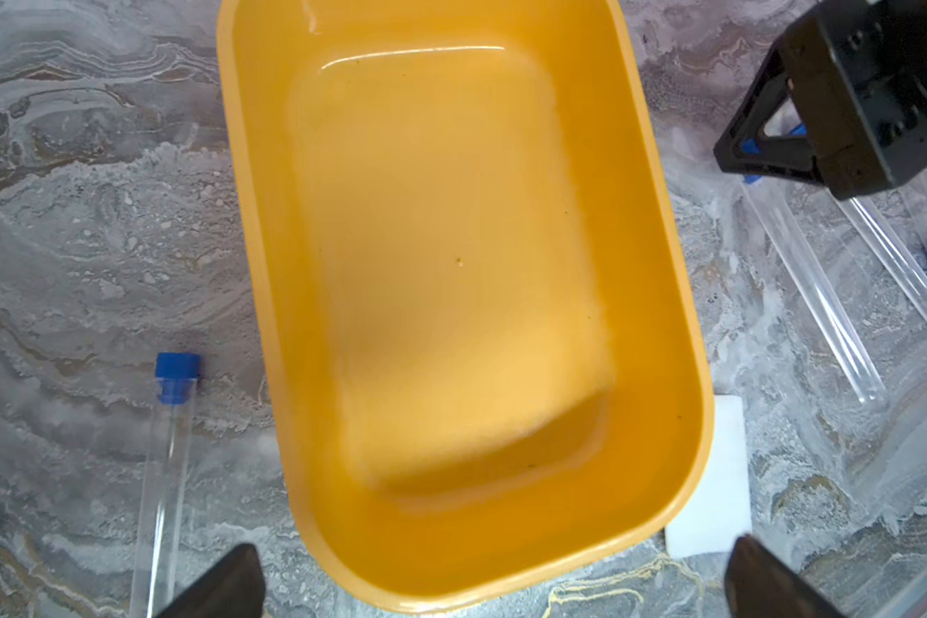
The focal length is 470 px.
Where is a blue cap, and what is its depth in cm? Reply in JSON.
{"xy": [176, 364], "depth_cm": 20.0}
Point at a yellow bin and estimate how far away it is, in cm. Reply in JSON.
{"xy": [481, 329], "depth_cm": 24.0}
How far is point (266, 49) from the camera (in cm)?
19.4
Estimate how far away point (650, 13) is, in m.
0.29
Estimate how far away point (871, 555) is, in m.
0.28
